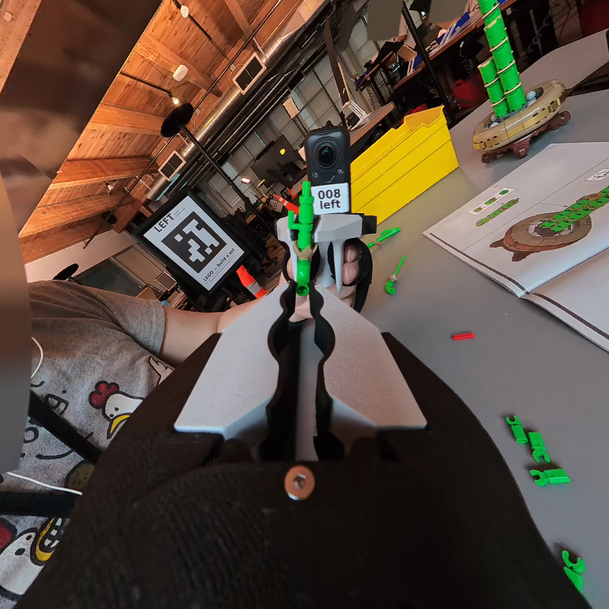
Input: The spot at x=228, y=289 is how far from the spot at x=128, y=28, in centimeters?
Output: Approximately 226.0 cm.
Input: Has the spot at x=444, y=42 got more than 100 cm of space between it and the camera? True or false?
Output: True.
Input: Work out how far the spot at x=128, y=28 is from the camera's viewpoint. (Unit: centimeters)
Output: Approximately 206.0 cm.
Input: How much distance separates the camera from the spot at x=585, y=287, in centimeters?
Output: Approximately 17.5 cm.
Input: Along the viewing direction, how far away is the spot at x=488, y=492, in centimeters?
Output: Approximately 5.2 cm.
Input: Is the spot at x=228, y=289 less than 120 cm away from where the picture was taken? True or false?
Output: False.
